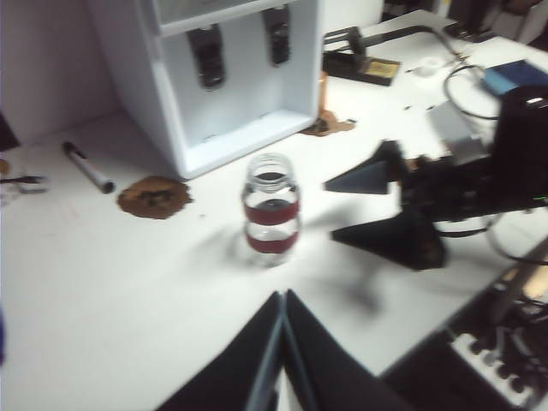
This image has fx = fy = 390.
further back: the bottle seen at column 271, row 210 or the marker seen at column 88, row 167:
the marker
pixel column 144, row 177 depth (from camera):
582 millimeters
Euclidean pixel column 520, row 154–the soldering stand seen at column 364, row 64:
507 millimeters
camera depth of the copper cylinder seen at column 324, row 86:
648 millimeters
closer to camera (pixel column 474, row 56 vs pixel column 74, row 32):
pixel column 74, row 32
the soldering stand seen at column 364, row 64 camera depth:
768 millimeters
